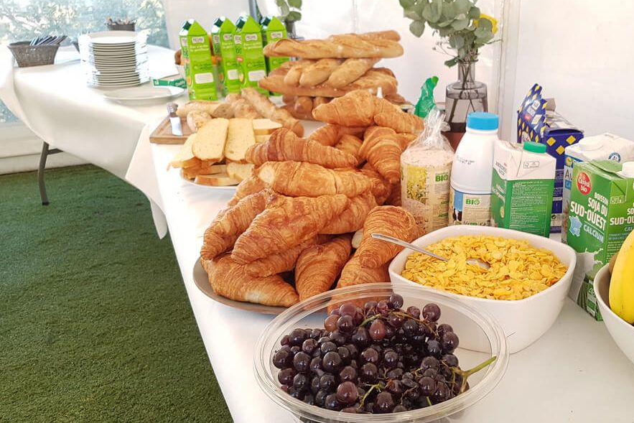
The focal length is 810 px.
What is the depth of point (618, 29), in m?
1.257
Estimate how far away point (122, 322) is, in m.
2.336
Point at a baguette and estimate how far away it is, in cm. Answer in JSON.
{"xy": [328, 90], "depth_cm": 193.6}
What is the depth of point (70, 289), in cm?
258.7
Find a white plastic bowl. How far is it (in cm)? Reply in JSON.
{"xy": [504, 312], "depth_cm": 93.5}
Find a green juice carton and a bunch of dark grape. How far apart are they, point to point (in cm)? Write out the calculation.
Green juice carton: pixel (602, 218), depth ≈ 96.5 cm
Bunch of dark grape: pixel (373, 358), depth ≈ 82.1 cm
Difference across the image ≈ 30.6 cm
Depth difference = 96.5 - 82.1 = 14.4 cm
Straight-line distance = sqrt(difference across the image^2 + depth difference^2) = sqrt(30.6^2 + 14.4^2) = 33.8 cm
